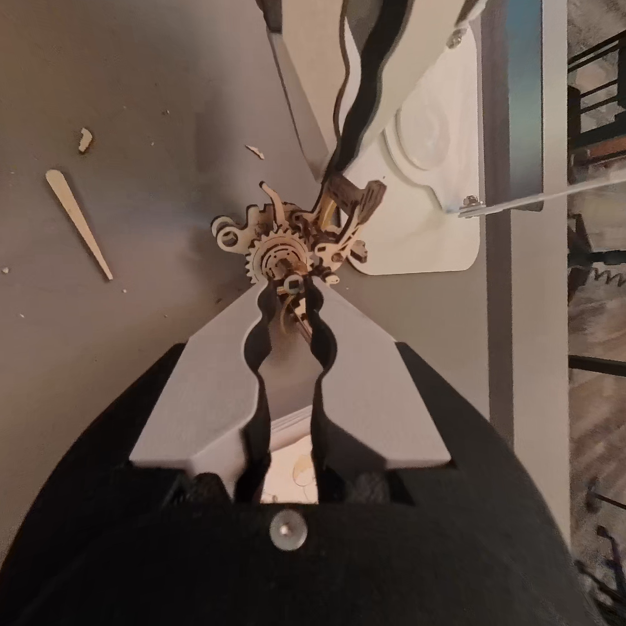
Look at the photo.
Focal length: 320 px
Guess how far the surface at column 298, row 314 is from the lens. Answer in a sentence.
The camera is separated from the surface at column 298, row 314 by 162 mm.
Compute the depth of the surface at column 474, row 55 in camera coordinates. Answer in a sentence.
Seen from the camera, the surface at column 474, row 55 lies at a depth of 300 mm.
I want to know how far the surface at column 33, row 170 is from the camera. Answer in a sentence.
The camera is separated from the surface at column 33, row 170 by 134 mm.
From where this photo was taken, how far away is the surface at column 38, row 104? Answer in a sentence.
Looking through the camera, the surface at column 38, row 104 is about 134 mm away.
